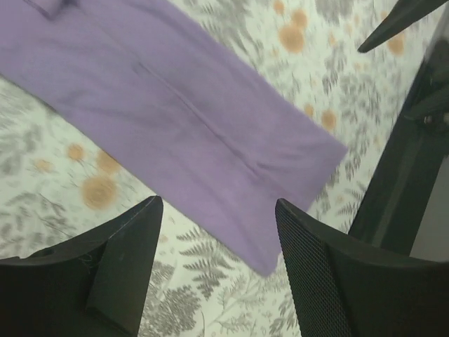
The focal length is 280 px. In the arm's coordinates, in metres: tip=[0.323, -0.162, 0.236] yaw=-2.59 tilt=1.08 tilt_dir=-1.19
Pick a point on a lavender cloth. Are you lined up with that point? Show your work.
Lavender cloth: pixel (128, 69)
Where the gripper would land if lowered vertically: (169, 212)
Gap right in the picture ≈ -0.059 m
Gap up in the picture ≈ 0.182 m
Picture right, in the arm's axes = (cos(yaw), sin(yaw)) = (cos(-2.59), sin(-2.59)) = (-0.852, -0.524)
Picture up, in the arm's axes = (-sin(yaw), cos(yaw)) = (0.524, -0.852)
Move = gap right × picture right + gap up × picture up = -0.059 × (-0.852, -0.524) + 0.182 × (0.524, -0.852) = (0.146, -0.124) m
New position = tip + move = (0.323, -0.162) + (0.146, -0.124) = (0.469, -0.286) m
Distance to move = √(0.146² + (-0.124)²) = 0.192 m
Lined up (within 0.02 m)? 0.192 ≥ 0.02, so no
